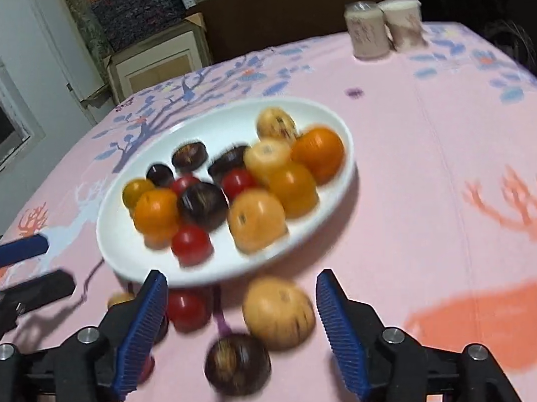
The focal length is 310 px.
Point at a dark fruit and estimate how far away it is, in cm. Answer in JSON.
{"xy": [237, 364], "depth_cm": 15.4}
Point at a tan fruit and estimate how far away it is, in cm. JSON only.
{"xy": [278, 319], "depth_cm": 15.6}
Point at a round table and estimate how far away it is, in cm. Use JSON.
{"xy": [491, 167], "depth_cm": 19.9}
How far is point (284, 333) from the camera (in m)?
0.156
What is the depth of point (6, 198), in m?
1.110
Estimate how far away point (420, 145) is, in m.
0.255
